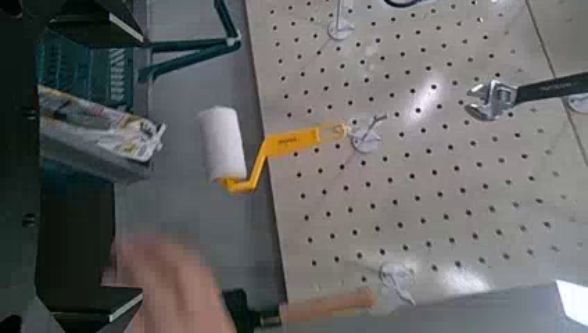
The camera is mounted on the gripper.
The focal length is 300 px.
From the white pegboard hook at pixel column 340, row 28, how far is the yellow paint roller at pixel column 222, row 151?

270 millimetres

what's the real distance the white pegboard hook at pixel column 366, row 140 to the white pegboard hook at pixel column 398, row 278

180 millimetres

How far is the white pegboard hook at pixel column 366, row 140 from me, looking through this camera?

405 millimetres

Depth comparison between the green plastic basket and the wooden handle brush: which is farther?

the green plastic basket

